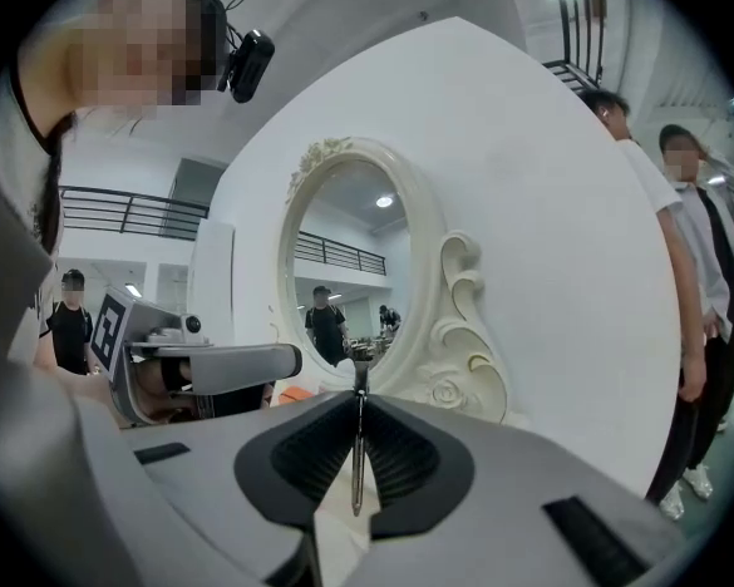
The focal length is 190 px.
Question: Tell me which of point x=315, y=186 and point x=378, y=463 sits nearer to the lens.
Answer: Point x=378, y=463.

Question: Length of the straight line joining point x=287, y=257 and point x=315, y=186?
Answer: 23.3 cm.

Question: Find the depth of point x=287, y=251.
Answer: 56.7 cm.

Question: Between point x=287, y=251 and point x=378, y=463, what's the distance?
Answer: 59.2 cm.

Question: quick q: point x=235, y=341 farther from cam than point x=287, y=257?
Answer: Yes.

